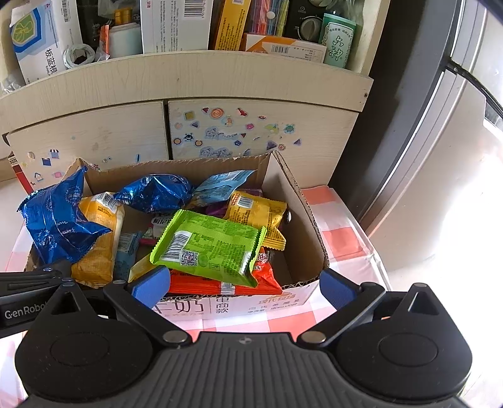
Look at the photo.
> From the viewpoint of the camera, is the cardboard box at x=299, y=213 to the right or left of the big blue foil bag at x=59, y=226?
Right.
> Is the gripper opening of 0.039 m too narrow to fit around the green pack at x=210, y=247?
Yep.
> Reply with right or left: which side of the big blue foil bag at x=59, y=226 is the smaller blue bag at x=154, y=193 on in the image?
Right.
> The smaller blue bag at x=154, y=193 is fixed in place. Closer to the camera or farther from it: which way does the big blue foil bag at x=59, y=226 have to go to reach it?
Farther.
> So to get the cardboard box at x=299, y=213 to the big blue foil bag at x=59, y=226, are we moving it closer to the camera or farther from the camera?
Closer.
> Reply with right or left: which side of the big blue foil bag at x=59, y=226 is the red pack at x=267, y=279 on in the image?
Right.
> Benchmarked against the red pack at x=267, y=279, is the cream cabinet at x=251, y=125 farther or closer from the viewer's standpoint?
Farther.
